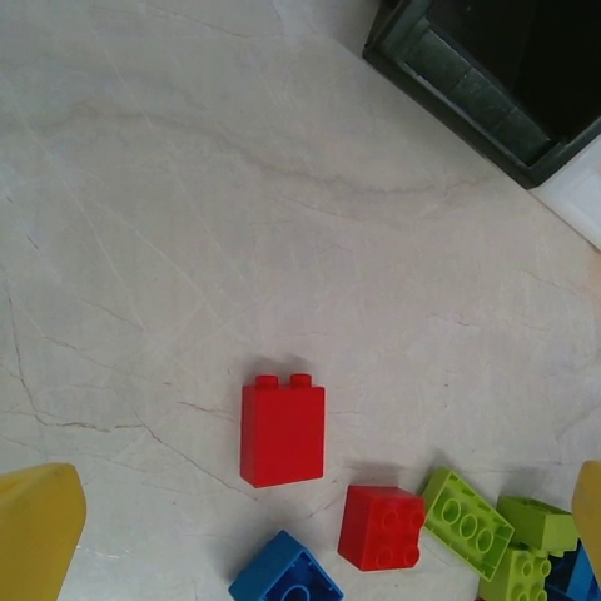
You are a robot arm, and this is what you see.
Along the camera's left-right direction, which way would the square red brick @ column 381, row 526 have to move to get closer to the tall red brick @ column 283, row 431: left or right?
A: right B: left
B
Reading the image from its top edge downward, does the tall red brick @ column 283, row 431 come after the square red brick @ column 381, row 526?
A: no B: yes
A
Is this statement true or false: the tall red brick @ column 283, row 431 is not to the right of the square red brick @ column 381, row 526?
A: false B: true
B
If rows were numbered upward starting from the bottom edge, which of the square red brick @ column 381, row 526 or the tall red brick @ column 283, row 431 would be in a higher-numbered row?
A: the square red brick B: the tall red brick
B
